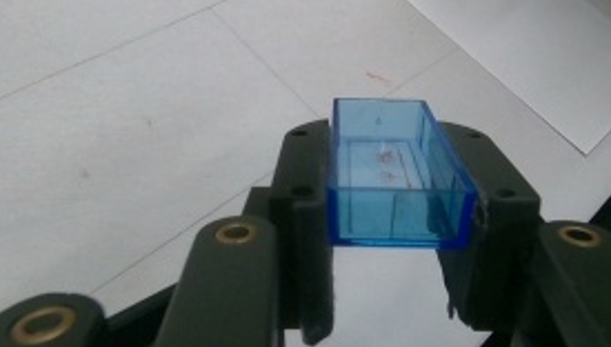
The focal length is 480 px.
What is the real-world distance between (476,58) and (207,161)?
153 millimetres

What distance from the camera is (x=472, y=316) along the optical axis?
89mm

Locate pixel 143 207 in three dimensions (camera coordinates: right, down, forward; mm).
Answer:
(-62, 14, 190)

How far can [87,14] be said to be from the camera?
238 millimetres

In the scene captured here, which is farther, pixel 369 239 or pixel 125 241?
pixel 125 241

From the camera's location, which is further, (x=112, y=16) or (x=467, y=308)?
(x=112, y=16)

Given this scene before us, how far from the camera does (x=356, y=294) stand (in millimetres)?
181

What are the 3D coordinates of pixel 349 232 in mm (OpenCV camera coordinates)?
(9, 11, 91)

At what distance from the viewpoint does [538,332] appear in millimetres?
78

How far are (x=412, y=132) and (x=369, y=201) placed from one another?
1.61 inches

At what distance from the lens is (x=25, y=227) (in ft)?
0.59

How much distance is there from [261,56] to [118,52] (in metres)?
0.06

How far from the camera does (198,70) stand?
22.9 centimetres

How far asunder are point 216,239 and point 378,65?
0.607ft

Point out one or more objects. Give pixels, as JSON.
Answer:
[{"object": "clear blue cap", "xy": [394, 172]}]

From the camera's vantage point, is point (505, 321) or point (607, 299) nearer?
point (607, 299)

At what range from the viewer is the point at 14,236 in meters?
0.18

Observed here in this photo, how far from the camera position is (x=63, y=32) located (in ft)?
0.76
